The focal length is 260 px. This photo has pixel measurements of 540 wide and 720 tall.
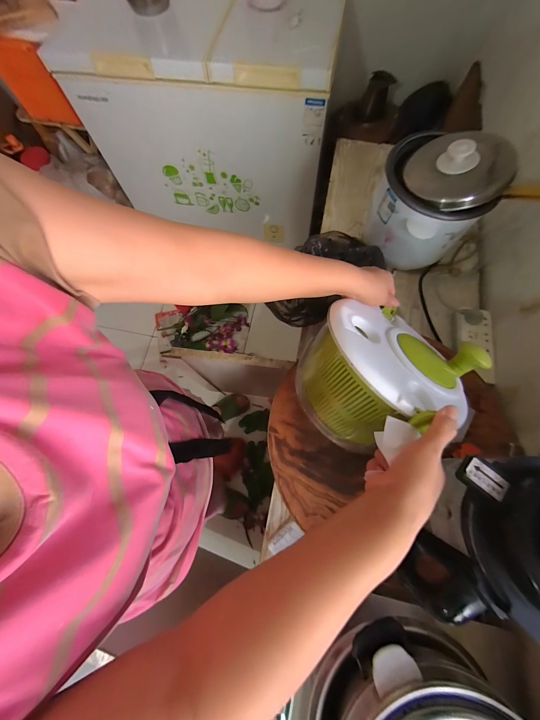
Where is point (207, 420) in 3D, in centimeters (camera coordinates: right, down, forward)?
(-13.2, 12.7, 55.6)

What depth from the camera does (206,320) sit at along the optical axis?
131.3cm

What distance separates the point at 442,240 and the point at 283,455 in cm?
56.5

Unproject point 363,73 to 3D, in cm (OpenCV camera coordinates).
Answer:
(35.9, -109.8, 100.9)

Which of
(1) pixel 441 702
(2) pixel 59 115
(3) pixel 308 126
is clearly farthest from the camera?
(2) pixel 59 115

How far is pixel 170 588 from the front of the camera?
39.4 cm

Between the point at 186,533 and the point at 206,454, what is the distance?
0.359 ft

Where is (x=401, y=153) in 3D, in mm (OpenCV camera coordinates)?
(297, -467, 594)

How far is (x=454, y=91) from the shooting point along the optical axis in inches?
40.92

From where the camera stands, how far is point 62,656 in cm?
16.6

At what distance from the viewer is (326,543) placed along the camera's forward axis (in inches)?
9.05

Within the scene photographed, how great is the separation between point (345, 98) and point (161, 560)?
158.3cm

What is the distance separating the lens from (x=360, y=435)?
0.399 m

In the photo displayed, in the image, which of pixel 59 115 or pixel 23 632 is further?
pixel 59 115

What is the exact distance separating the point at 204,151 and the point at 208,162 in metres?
0.043

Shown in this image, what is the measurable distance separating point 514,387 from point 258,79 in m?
1.044

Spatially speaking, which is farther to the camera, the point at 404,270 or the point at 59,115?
the point at 59,115

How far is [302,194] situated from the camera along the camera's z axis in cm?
109.9

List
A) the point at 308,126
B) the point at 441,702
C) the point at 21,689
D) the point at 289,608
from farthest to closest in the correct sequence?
the point at 308,126, the point at 441,702, the point at 289,608, the point at 21,689

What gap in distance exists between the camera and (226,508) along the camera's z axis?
1.109 metres

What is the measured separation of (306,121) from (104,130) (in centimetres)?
76.4

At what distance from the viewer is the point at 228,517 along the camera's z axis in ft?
3.615
